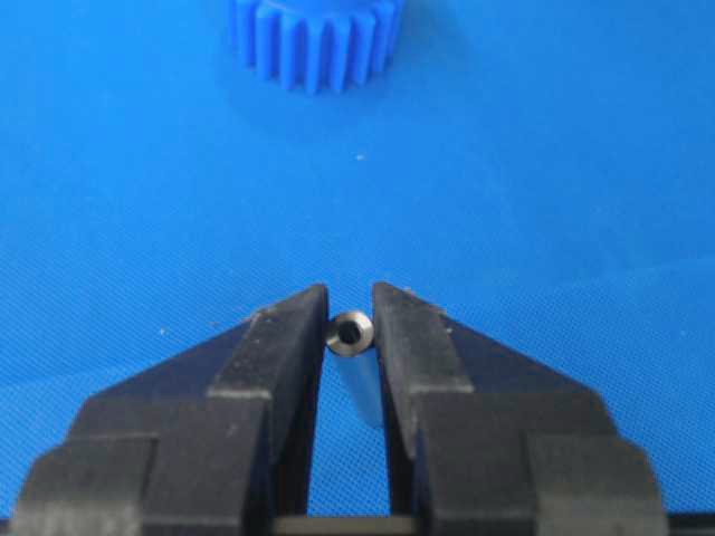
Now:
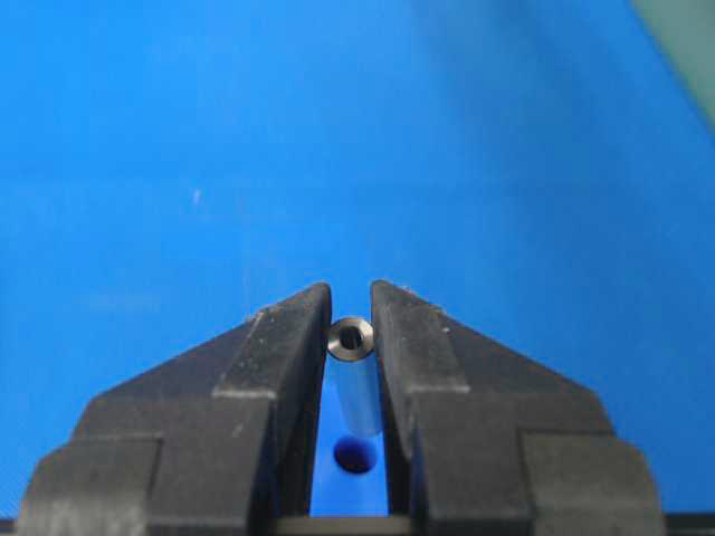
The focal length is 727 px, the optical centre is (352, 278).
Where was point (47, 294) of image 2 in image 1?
out of view
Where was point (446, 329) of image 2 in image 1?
on the gripper
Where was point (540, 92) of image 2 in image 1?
out of view
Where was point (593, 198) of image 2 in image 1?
out of view
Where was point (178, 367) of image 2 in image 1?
on the gripper
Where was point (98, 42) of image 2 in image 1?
out of view
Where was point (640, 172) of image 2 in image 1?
out of view
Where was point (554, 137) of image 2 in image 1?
out of view
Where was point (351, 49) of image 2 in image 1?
out of view
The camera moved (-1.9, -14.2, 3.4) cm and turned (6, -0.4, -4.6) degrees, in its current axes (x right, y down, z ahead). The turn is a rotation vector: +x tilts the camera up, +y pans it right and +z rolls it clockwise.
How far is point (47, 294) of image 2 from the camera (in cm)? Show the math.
Match in image 1: out of view, so can't triangulate
Depth ≈ 26.5 cm
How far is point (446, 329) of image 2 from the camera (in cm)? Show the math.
Match in image 1: it moves with the camera, so can't triangulate
Depth ≈ 11.0 cm
